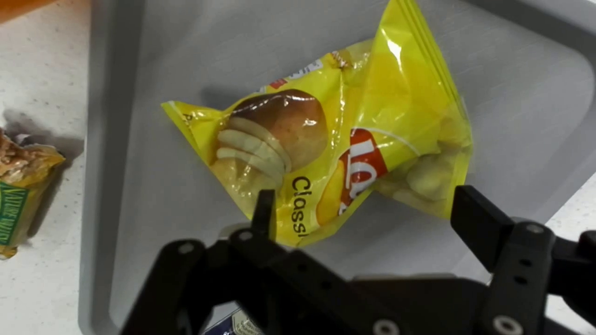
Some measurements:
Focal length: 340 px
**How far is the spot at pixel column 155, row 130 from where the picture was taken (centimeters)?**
About 22.1 centimeters from the camera.

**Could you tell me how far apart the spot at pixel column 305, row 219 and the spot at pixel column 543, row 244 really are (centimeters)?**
approx 10.3 centimeters

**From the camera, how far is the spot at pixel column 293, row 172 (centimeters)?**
17.6 centimeters from the camera.

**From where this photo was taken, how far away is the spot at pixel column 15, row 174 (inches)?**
8.4 inches.

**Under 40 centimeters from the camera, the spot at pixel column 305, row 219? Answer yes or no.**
Yes.

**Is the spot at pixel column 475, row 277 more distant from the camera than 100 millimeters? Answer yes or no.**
Yes.

